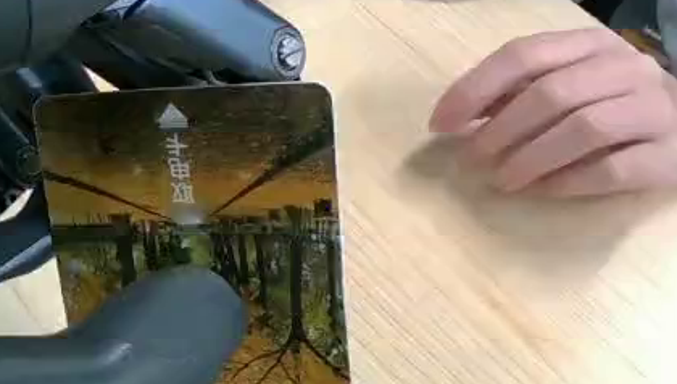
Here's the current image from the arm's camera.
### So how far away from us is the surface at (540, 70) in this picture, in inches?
approx. 11.0 inches

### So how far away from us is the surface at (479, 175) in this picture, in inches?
approx. 12.2 inches

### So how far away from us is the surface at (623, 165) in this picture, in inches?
approx. 10.9 inches

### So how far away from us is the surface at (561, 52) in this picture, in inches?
approx. 11.1 inches

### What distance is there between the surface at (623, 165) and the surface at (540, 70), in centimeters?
approx. 4.7 centimeters

